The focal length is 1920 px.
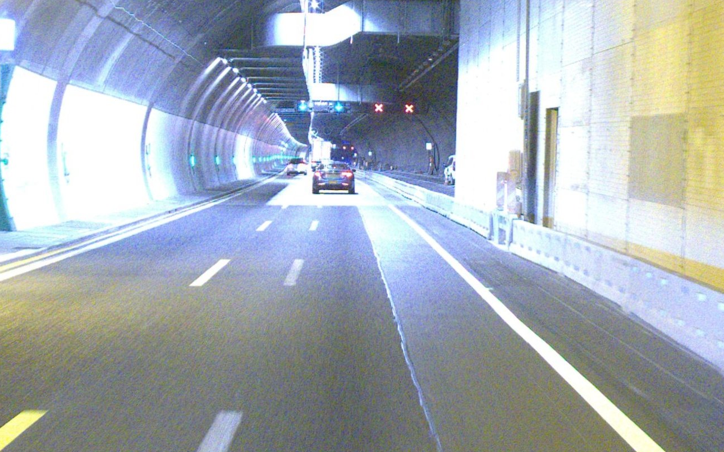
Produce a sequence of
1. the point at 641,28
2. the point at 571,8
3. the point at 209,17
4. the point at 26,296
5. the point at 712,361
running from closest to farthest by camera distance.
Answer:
the point at 712,361, the point at 26,296, the point at 641,28, the point at 571,8, the point at 209,17

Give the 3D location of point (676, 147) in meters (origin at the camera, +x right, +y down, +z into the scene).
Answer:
(3.61, -0.89, 22.04)

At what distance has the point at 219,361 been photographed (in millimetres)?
14553

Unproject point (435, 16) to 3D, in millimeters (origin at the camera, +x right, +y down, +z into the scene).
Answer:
(2524, -7201, 66278)

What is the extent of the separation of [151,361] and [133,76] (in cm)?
3573

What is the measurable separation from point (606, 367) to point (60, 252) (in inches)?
650

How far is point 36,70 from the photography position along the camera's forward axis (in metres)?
35.9

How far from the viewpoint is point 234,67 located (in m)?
76.7

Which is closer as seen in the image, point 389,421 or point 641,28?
point 389,421

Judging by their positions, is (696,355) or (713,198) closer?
(696,355)

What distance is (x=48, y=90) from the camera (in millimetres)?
37929

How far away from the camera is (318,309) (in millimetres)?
19636

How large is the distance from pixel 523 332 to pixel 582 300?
3973mm

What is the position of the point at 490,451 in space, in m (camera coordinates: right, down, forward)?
(0.68, 1.18, 10.17)

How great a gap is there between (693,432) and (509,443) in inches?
49.7

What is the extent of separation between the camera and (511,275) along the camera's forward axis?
25886 millimetres

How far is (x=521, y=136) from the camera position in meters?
43.7

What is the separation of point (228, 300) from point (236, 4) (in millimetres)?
38251

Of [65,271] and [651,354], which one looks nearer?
[651,354]

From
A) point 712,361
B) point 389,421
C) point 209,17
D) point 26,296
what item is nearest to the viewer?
point 389,421

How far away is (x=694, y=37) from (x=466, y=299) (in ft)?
12.6

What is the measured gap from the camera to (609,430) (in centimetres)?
1106

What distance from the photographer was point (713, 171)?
19583mm
